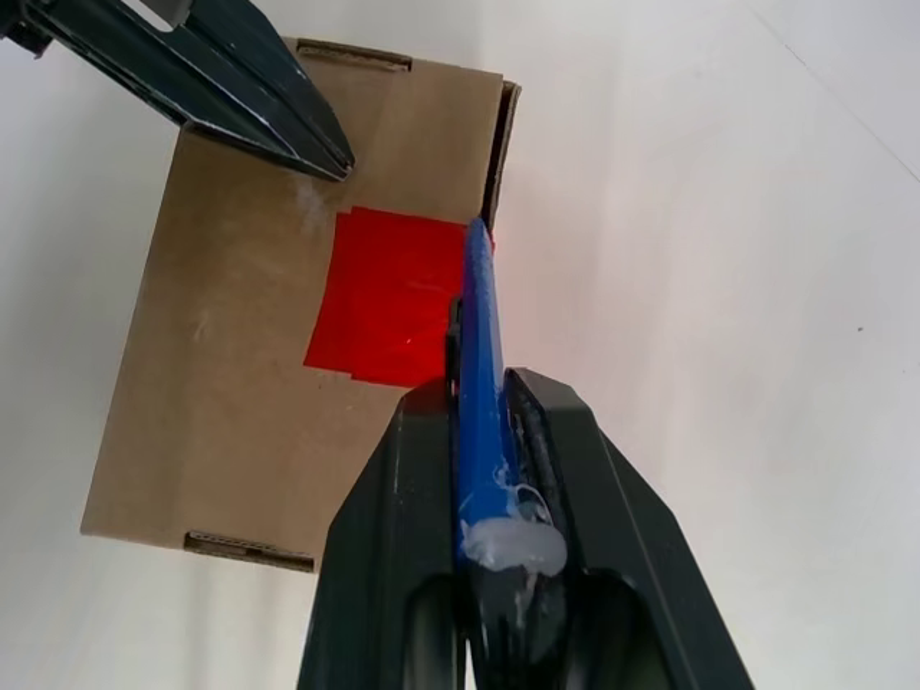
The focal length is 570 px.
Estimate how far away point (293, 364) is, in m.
0.138
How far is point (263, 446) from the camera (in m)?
0.134
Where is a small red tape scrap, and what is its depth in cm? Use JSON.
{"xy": [394, 281], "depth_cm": 14.4}
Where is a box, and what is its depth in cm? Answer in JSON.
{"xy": [235, 452], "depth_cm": 13.3}
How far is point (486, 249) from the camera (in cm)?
12.7
